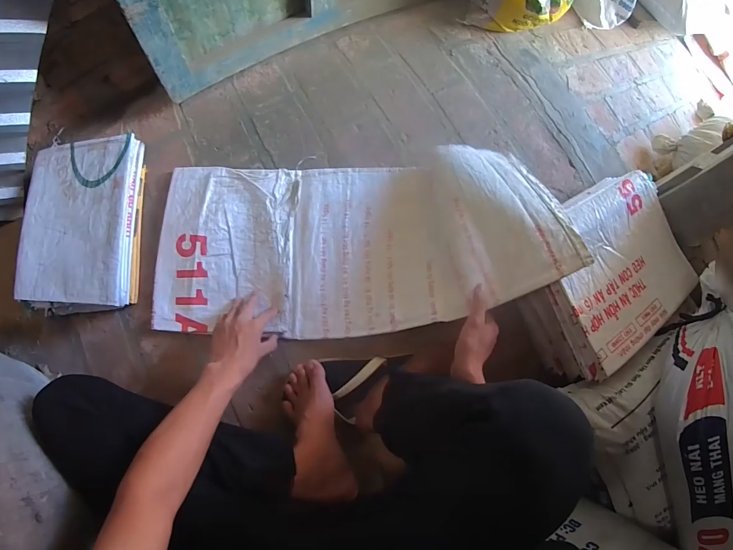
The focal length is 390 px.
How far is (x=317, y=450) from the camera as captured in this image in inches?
20.36

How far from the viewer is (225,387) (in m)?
0.494

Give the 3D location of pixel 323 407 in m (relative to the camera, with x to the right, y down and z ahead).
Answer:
(-0.064, 0.207, 0.575)

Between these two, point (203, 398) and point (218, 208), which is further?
point (218, 208)

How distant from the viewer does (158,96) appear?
27.29 inches

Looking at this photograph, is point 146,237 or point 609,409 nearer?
point 609,409

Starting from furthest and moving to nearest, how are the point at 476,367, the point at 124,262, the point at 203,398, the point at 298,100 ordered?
the point at 298,100 → the point at 124,262 → the point at 476,367 → the point at 203,398

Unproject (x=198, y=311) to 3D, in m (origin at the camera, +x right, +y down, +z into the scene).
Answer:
(-0.295, 0.068, 0.636)

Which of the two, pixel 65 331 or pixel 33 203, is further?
pixel 65 331

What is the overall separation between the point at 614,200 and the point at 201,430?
745mm

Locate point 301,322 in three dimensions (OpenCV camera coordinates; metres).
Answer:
(-0.112, 0.084, 0.665)

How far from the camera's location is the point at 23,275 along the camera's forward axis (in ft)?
1.683

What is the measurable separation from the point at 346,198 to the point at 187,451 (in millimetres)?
518

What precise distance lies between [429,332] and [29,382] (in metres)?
0.721

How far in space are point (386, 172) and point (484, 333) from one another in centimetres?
37.1

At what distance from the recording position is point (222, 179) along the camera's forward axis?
68.0 centimetres

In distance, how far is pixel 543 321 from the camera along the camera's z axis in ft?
2.027

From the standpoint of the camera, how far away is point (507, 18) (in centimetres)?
78.4

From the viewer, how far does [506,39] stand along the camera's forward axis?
0.846m

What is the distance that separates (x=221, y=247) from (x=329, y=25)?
555mm

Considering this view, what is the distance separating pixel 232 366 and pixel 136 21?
1.919ft

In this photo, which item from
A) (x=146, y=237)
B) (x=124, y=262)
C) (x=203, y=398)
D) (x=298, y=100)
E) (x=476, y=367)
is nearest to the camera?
(x=203, y=398)

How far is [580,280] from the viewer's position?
1.826ft
